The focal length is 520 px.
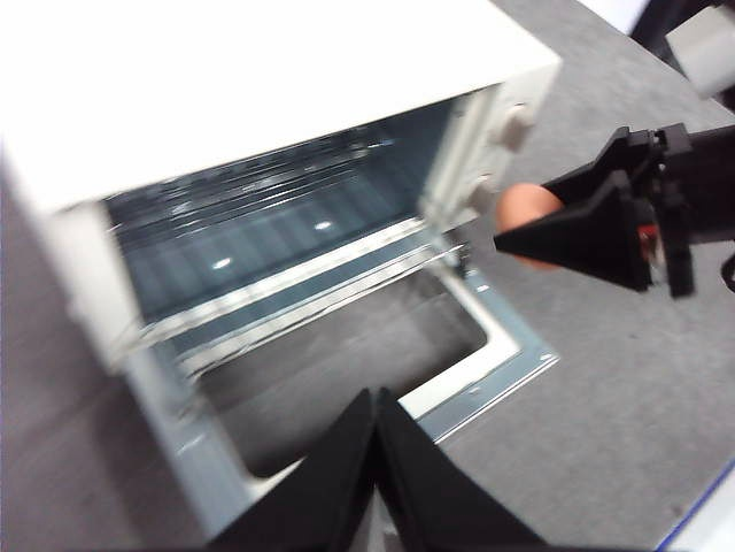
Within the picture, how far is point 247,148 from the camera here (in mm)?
270

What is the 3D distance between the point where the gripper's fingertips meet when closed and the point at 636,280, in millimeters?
222

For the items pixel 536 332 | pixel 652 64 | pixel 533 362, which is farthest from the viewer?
pixel 652 64

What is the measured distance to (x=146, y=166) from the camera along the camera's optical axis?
0.248 metres

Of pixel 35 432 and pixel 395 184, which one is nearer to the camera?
pixel 35 432

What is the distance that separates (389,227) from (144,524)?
0.940 ft

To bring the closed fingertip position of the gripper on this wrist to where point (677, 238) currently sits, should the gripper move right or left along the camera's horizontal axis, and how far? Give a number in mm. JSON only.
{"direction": "right", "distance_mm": 155}

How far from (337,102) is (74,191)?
14.7cm

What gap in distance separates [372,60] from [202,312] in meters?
0.208

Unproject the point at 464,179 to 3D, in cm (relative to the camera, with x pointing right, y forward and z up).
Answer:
(7.7, 45.3, 8.4)

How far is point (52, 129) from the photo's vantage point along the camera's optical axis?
9.79 inches

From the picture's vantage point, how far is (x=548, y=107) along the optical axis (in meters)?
0.734

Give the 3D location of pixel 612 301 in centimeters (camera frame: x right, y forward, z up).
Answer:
(24.5, 54.4, -2.6)

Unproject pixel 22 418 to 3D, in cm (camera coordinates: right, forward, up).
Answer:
(-24.5, 36.2, -9.8)

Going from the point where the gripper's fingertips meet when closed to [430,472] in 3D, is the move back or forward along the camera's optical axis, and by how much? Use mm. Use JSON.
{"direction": "back", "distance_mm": 42}

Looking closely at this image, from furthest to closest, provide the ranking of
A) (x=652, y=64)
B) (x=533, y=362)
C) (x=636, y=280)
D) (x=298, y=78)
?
(x=652, y=64) > (x=533, y=362) > (x=298, y=78) > (x=636, y=280)

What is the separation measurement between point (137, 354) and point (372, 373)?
0.596 ft

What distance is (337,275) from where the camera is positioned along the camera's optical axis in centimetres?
44.8

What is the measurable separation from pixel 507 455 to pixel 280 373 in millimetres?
194

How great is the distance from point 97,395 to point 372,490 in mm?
343

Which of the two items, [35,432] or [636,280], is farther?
[35,432]

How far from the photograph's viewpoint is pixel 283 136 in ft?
0.918

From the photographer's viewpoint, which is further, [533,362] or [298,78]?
[533,362]

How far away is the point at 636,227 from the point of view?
28.0 centimetres

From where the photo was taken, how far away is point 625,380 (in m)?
0.488

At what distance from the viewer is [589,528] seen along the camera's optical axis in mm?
398

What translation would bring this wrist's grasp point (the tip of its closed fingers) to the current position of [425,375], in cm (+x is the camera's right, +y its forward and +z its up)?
(4.2, 32.6, -5.6)
